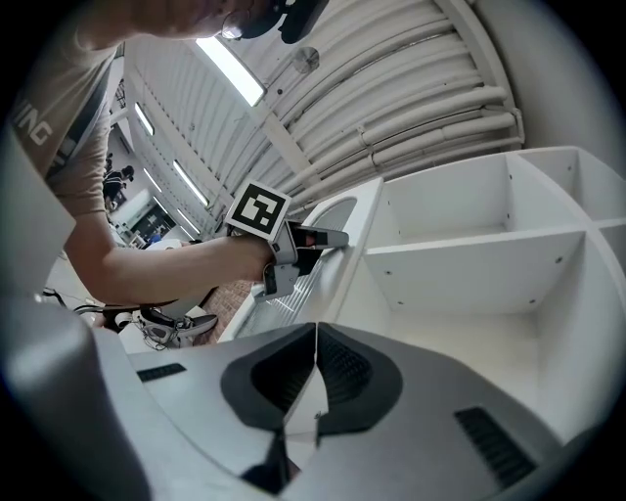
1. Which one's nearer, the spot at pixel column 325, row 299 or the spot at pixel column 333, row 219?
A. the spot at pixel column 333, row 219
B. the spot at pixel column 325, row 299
B
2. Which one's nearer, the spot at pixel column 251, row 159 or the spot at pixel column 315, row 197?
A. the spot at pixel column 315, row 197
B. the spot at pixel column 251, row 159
A
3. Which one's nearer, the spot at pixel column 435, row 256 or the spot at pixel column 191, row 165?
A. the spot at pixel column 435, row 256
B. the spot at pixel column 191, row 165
A
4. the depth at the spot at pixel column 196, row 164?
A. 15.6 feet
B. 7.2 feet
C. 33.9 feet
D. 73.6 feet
B
